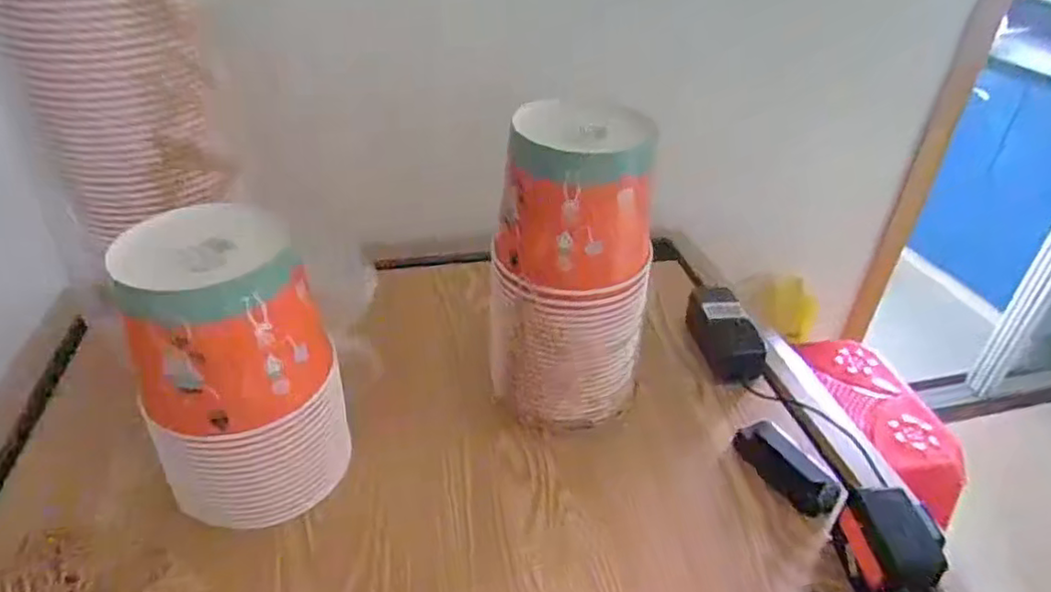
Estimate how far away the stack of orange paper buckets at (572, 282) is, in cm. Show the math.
Opposite edges: (583, 100), (558, 426)
True size ~ 32.8 cm
Size in the image = sqrt((583 - 558)**2 + (426 - 100)**2) = 327 px
Focal length ~ 640 px
Distance = focal length * true size / size in the image = 640 * 32.8 / 327 = 64.2 cm
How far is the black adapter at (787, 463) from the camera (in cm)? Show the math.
Opposite edges: (740, 428), (831, 512)
True size ~ 12.5 cm
Size in the image = sqrt((831 - 740)**2 + (512 - 428)**2) = 124 px
Distance = focal length * true size / size in the image = 640 * 12.5 / 124 = 64.5 cm
